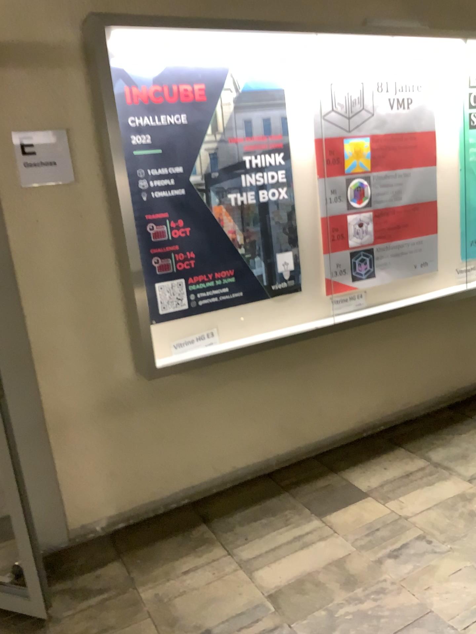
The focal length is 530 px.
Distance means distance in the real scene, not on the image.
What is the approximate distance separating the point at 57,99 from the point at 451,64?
219cm

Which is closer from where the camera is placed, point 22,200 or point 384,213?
point 22,200

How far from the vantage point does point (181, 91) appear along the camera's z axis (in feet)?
7.64

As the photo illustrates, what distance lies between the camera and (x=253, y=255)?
263cm

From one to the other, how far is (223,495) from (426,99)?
95.6 inches

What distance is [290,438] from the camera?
2.96 m

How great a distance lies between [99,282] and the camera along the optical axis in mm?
2342

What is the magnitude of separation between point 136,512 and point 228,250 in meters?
1.35

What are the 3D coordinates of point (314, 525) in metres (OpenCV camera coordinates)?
(0.35, 0.97, 2.40)

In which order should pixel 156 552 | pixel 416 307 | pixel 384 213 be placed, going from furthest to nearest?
pixel 416 307
pixel 384 213
pixel 156 552

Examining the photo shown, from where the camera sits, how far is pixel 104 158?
7.31 feet

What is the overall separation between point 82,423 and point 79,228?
873 mm

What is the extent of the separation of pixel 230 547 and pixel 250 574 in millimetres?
199

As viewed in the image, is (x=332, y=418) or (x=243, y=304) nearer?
(x=243, y=304)

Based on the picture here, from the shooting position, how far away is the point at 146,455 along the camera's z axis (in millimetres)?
2574

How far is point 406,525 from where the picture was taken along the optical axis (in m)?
2.34

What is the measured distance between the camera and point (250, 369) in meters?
2.77

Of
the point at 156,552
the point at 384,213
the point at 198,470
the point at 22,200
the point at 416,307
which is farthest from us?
the point at 416,307

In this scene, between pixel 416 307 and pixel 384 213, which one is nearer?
pixel 384 213

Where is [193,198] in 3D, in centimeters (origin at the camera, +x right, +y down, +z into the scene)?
(-20, -52, 245)

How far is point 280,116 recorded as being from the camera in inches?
101

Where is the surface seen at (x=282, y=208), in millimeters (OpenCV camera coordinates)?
(229, -512, 2666)

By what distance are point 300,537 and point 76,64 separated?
221cm
